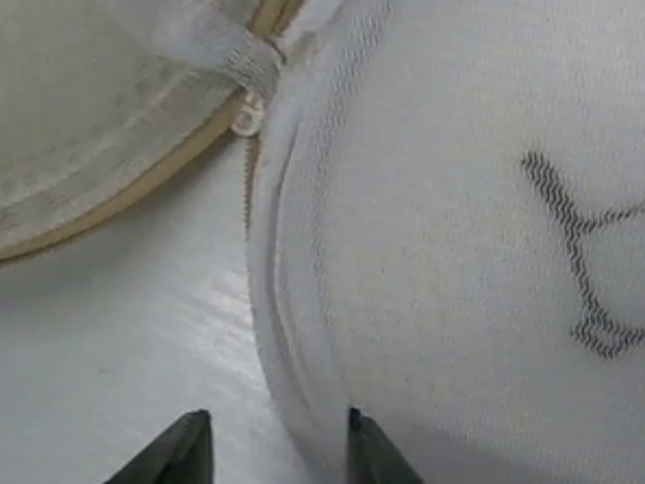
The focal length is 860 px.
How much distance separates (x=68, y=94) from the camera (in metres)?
0.15

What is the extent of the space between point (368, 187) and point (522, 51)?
0.117ft

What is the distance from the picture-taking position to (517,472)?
0.16 metres

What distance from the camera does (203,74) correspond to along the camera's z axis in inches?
6.12

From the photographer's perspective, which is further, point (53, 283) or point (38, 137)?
point (53, 283)

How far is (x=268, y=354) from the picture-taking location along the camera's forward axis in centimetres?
16.5

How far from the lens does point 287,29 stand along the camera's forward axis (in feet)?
0.51

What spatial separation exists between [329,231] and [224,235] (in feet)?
0.07

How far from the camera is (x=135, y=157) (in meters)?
0.16

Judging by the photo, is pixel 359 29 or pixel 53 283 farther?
pixel 53 283

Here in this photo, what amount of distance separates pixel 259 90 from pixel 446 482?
0.08 meters

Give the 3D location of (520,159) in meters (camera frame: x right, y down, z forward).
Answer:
(0.035, -0.014, 0.153)

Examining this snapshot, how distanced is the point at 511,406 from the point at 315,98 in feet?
0.22

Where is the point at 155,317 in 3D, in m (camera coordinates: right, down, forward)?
(-0.035, 0.016, 0.175)

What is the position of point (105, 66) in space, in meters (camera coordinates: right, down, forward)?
(-0.037, -0.030, 0.149)

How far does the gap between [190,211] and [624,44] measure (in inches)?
3.35

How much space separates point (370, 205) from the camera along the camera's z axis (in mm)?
160

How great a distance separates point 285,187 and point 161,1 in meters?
0.04

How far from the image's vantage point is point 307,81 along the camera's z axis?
0.16m

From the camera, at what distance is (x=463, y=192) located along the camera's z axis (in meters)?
0.16

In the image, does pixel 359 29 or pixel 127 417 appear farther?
pixel 127 417
